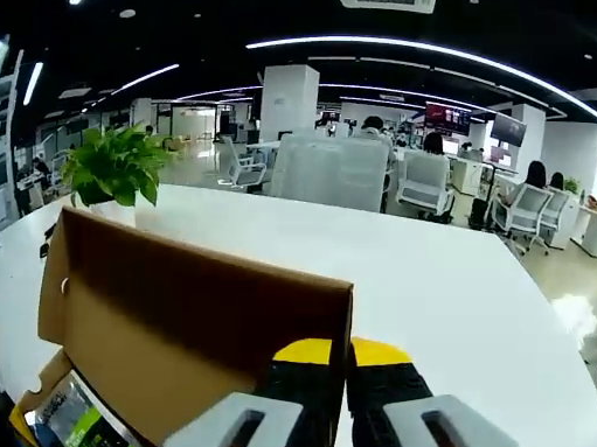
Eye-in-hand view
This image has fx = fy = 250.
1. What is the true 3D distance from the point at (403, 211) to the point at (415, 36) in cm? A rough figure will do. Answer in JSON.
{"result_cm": 264}
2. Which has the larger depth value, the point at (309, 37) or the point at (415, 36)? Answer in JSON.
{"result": "point at (309, 37)"}
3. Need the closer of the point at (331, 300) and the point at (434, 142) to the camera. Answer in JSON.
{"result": "point at (331, 300)"}
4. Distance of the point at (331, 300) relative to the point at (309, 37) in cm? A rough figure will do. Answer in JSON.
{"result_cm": 429}
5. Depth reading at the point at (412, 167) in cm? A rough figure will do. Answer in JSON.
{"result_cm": 232}
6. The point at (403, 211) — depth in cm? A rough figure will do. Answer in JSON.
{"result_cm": 252}
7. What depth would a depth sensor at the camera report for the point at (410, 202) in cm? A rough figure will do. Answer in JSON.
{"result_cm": 232}
